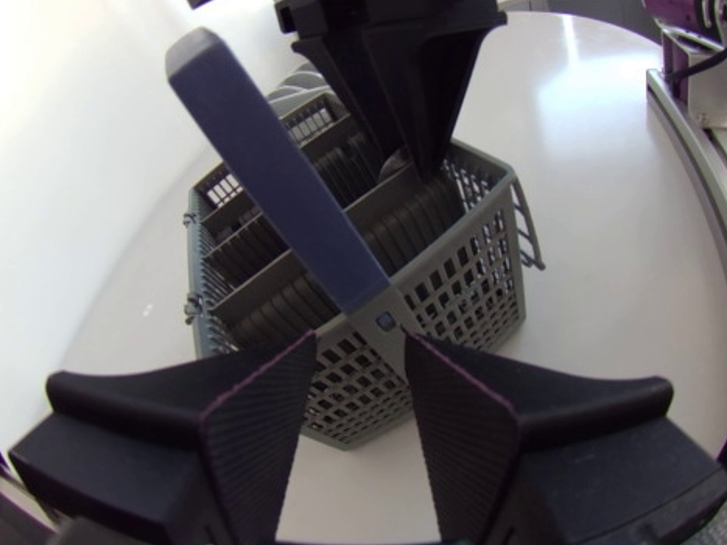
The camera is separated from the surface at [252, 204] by 23.5cm.
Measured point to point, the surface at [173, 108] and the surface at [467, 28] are 85.3cm apart.
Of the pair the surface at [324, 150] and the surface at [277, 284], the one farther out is the surface at [324, 150].
